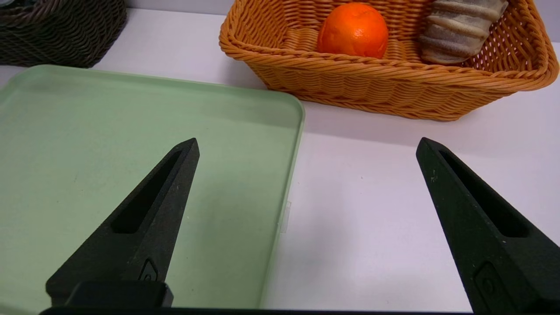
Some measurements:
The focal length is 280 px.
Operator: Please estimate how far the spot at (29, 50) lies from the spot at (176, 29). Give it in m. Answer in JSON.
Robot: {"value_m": 0.182}
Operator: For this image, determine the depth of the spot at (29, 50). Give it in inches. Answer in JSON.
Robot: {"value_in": 13.5}
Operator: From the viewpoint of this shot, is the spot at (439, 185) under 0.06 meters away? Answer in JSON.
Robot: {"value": false}
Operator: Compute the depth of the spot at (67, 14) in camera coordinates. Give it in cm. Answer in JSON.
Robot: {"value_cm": 31.9}
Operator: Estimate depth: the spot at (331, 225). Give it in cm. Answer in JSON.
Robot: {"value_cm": 25.4}
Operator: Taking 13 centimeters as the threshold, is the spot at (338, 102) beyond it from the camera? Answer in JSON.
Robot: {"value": true}
